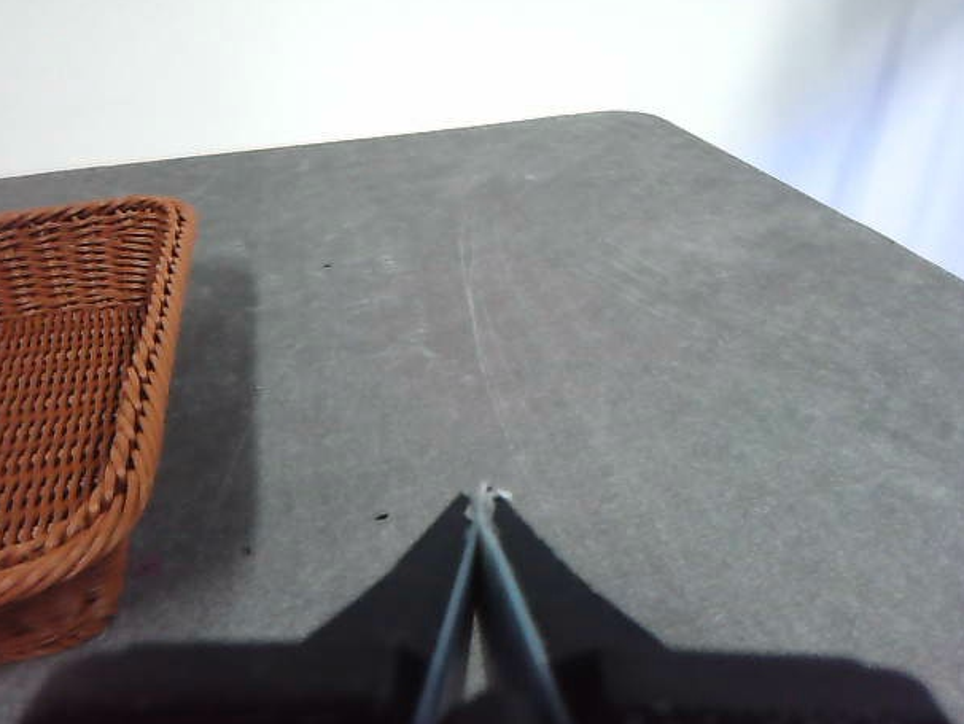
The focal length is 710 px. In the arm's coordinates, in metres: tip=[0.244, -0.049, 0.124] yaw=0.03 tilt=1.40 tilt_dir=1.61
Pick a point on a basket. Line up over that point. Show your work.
Basket: at (62, 373)
Where the gripper would land: below the picture
Error right in the picture: about -0.214 m
Error up in the picture: about 0.208 m
Picture right, in the arm's axes = (cos(yaw), sin(yaw)) = (cos(0.03), sin(0.03)) = (1.000, 0.030)
Picture up, in the arm's axes = (-sin(yaw), cos(yaw)) = (-0.030, 1.000)
Move = error right * picture right + error up * picture up = -0.214 * (1.000, 0.030) + 0.208 * (-0.030, 1.000) = (-0.220, 0.202) m
New position = tip + move = (0.244, -0.049) + (-0.220, 0.202) = (0.024, 0.153) m
Distance to move = sqrt((-0.220)^2 + 0.202^2) = 0.299 m
Lined up before the move (within 0.02 m)? 0.299 >= 0.02, so no
